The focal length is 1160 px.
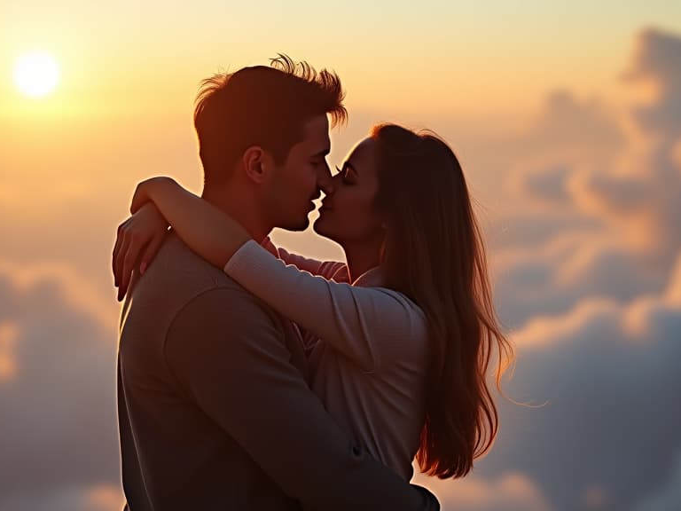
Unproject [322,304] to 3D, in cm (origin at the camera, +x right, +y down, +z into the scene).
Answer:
(-6, 16, 385)

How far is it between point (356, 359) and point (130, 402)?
0.77 m

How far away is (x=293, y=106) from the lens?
13.7ft

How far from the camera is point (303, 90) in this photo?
4213 millimetres

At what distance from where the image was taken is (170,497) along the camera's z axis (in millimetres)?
3843

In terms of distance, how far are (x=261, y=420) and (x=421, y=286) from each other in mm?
907

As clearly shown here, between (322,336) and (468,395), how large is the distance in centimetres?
76

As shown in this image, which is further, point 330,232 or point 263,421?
point 330,232

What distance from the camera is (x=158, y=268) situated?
12.5 feet

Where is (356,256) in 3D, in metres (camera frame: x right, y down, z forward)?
(0.06, 0.01, 4.55)

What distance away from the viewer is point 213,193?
414 cm

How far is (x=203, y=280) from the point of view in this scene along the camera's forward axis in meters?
3.70

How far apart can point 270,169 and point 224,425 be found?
99cm

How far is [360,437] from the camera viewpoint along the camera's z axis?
4018 mm

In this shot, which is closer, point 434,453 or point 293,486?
point 293,486

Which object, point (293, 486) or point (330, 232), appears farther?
point (330, 232)

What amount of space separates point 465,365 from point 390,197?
0.69m

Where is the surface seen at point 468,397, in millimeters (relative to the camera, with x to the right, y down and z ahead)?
(479, 529, 4346)

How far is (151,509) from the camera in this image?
159 inches

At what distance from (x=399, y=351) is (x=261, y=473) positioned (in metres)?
0.64

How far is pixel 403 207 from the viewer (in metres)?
4.31
